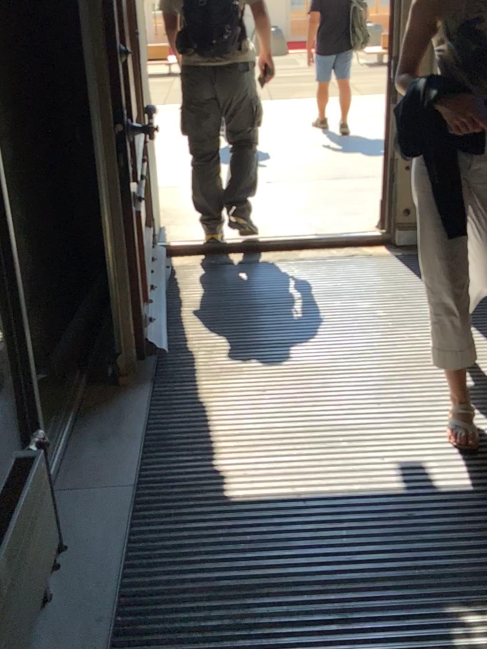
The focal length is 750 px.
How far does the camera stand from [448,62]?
88.3 inches

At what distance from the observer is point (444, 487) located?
7.57 ft

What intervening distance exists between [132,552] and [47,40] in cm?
242

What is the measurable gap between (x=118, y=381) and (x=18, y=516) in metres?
1.36

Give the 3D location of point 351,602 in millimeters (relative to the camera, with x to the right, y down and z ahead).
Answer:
(265, 683, 1916)

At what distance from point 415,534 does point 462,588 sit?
0.70 ft

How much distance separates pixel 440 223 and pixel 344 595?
1.21 meters

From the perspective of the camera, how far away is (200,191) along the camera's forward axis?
166 inches

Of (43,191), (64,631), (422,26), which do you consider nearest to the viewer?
(64,631)

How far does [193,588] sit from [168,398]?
97 cm

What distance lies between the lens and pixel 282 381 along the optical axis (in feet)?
9.62

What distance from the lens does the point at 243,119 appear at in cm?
402

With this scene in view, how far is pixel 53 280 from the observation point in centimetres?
340

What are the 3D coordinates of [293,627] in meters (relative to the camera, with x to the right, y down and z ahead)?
(0.12, 0.72, 1.85)

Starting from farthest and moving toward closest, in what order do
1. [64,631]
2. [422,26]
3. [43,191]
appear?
1. [43,191]
2. [422,26]
3. [64,631]

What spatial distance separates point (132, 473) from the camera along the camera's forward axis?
243 cm

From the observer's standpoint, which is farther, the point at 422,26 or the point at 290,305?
the point at 290,305

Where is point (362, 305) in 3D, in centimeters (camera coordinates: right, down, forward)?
(55, -9, 351)

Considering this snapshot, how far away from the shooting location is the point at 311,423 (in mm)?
2649

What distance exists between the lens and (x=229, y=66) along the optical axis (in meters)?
3.80

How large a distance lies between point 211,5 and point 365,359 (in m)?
1.87

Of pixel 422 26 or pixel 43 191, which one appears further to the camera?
pixel 43 191
